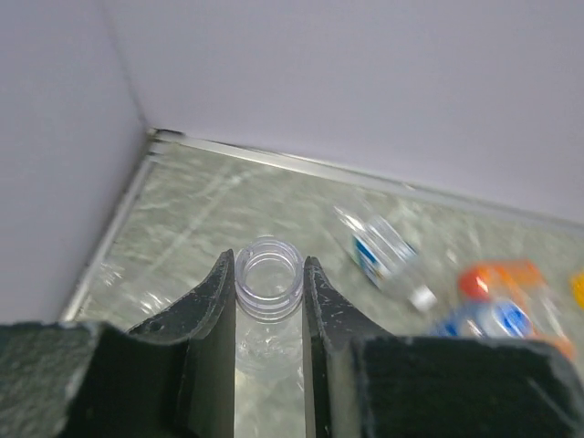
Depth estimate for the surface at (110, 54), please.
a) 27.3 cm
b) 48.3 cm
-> b) 48.3 cm
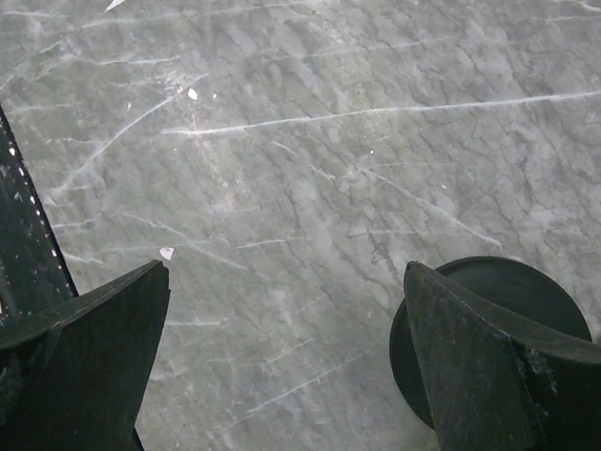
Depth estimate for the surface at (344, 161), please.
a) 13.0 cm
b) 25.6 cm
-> b) 25.6 cm
